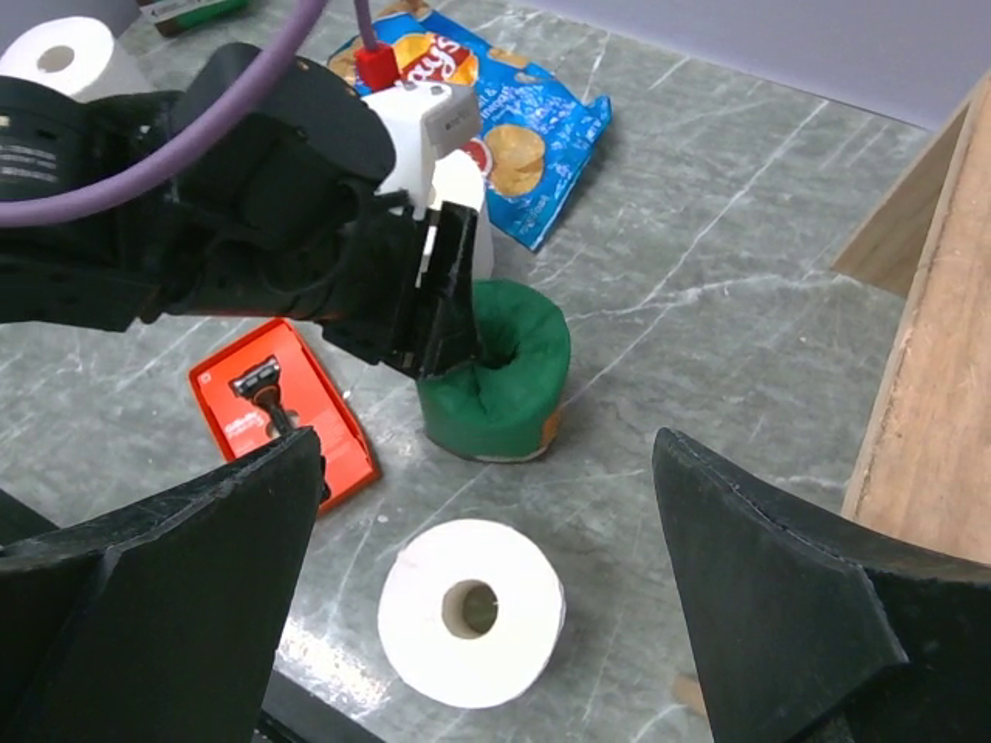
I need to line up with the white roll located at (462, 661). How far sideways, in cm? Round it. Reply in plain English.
Laterally, the white roll located at (462, 661) lies away from the gripper tips by 2 centimetres left.
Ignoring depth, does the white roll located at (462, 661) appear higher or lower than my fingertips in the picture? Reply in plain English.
In the picture, the white roll located at (462, 661) appears lower than the fingertips.
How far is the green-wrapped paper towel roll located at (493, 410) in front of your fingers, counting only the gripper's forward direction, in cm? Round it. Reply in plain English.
The forward distance from the fingertips along the approach axis to the green-wrapped paper towel roll located at (493, 410) is 15 centimetres.
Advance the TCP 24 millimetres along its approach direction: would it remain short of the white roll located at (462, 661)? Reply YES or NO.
NO
